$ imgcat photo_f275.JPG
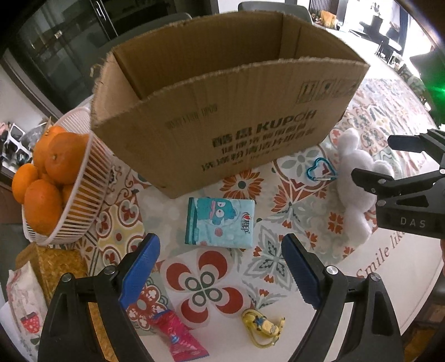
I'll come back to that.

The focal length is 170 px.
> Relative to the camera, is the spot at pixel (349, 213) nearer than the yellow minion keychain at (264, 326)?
no
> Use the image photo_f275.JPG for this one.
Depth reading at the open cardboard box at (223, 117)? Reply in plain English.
The open cardboard box at (223, 117) sits 0.105m from the camera.
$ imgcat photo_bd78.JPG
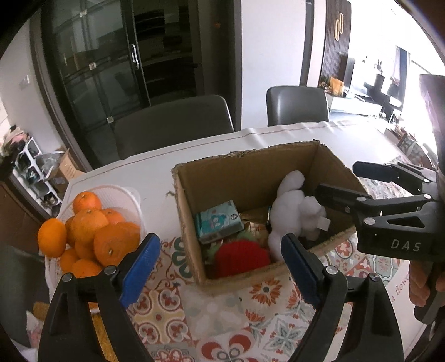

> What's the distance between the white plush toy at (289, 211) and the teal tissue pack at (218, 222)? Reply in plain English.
The distance separating the white plush toy at (289, 211) and the teal tissue pack at (218, 222) is roughly 0.107m.
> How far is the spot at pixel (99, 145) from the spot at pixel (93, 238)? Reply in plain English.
A string stretched from the spot at pixel (99, 145) to the spot at pixel (93, 238) would measure 1.458m.
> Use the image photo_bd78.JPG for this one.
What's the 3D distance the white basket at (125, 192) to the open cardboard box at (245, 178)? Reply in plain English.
The white basket at (125, 192) and the open cardboard box at (245, 178) sit about 0.218m from each other.
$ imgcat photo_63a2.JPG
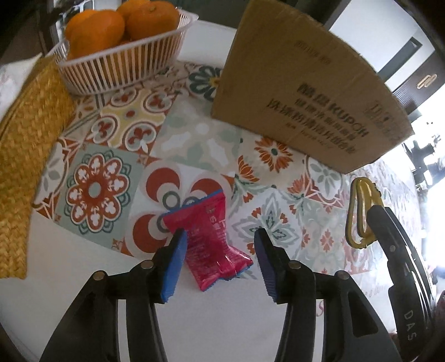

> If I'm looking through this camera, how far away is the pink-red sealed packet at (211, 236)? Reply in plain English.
From the viewpoint of this photo, the pink-red sealed packet at (211, 236) is 0.136m away.
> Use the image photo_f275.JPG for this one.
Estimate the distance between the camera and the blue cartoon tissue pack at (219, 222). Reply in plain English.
The depth at the blue cartoon tissue pack at (219, 222) is 0.171m.
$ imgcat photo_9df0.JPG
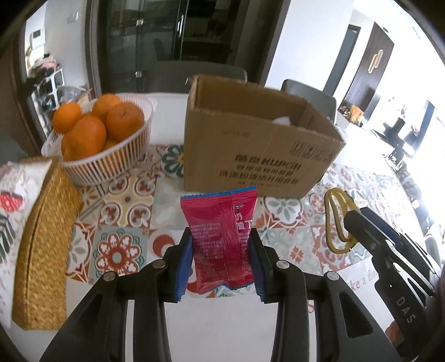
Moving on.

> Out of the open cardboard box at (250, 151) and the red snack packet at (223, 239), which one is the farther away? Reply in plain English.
Depth comparison of the open cardboard box at (250, 151) and the red snack packet at (223, 239): the farther is the open cardboard box.
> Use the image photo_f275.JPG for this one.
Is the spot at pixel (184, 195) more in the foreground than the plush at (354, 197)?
no
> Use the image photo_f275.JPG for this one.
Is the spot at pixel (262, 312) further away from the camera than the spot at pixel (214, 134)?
yes
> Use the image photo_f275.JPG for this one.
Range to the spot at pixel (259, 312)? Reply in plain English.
The depth at the spot at pixel (259, 312) is 0.156m.
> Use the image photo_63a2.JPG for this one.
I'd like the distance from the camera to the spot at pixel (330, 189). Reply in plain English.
The depth of the spot at pixel (330, 189) is 0.211m.
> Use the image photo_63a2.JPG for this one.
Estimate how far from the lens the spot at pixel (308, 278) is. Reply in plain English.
The spot at pixel (308, 278) has a depth from the camera of 0.063m.
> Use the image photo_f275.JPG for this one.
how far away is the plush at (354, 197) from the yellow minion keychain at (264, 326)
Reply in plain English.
Measured point to point, the yellow minion keychain at (264, 326) and the plush at (354, 197) are 0.174m apart.
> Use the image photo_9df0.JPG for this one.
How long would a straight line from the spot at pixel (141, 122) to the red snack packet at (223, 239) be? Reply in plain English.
The actual distance between the spot at pixel (141, 122) and the red snack packet at (223, 239) is close to 0.242m.
